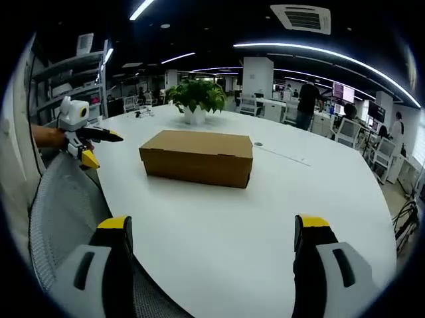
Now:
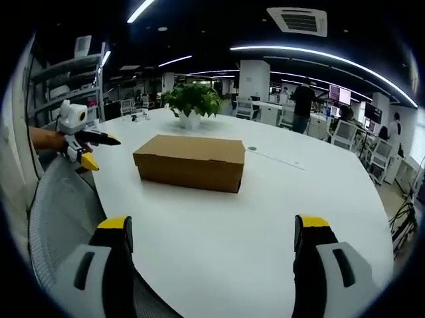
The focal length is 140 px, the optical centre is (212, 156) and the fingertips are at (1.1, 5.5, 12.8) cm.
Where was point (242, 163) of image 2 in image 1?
[251, 158]
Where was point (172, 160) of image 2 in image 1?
[179, 155]
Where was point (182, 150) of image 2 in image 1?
[189, 145]
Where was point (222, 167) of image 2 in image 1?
[231, 162]
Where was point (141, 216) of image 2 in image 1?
[147, 213]
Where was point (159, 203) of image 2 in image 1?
[166, 199]
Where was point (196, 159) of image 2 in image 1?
[204, 154]
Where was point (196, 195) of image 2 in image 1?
[203, 191]
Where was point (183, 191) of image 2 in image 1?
[190, 186]
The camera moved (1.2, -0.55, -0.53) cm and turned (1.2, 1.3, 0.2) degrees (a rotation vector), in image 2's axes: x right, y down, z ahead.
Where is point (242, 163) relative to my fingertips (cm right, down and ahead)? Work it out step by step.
In image 1: (251, 158)
Lens distortion: small
With the camera's turn undone = (251, 158) rotated by (-1.2, -1.3, -0.2) degrees = (248, 161)
Disparity in x = 248 - 242 = 6 px, too small to triangulate
Depth ≈ 31.2 cm
Right of the camera = (x - centre x) × depth / focal length = (242 - 212) × 31.2 / 140 = 6.7 cm
Down from the camera = (y - centre y) × depth / focal length = (163 - 156) × 31.2 / 140 = 1.6 cm
Offset = (right, down, depth) - fingertips = (6.7, 1.6, 31.2) - (1.1, 5.5, 12.8) = (5.6, -3.9, 18.4) cm
Between the fingers? no
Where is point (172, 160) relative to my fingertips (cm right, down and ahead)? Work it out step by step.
In image 1: (179, 155)
Lens distortion: small
With the camera's turn undone = (179, 155) rotated by (-1.2, -1.3, -0.2) degrees = (176, 158)
Disparity in x = 176 - 172 = 4 px, too small to triangulate
Depth ≈ 33.8 cm
Right of the camera ≈ -10.1 cm
Down from the camera ≈ 1.0 cm
Offset = (right, down, depth) - fingertips = (-10.1, 1.0, 33.8) - (1.1, 5.5, 12.8) = (-11.2, -4.5, 21.0) cm
Between the fingers? no
